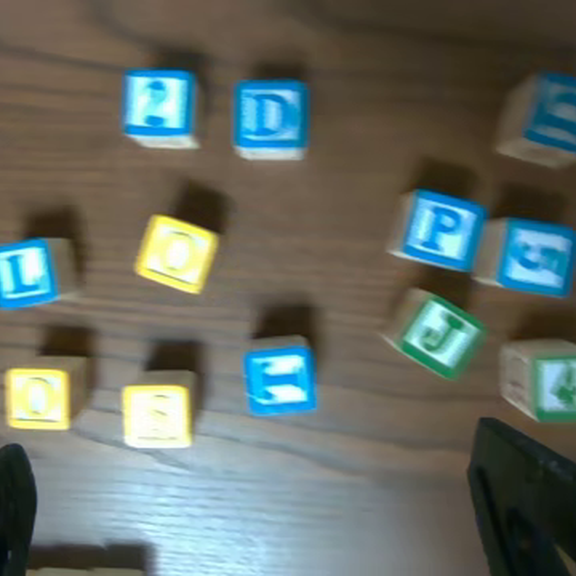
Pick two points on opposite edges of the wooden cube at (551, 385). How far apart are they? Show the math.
Physical size: about 3.8 cm
Edge pixels: (551, 340), (551, 421)
Size in pixels = 421 - 340 = 81 px
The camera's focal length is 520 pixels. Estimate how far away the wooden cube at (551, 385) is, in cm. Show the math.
Depth = focal length * physical size / size in pixels = 520 * 3.8 / 81 = 24.4 cm
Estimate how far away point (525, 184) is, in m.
0.255
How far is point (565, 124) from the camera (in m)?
0.223
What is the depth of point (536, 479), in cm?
7.5
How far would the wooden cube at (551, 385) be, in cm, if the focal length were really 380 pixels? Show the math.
Depth = focal length * physical size / size in pixels = 380 * 3.8 / 81 = 17.8 cm
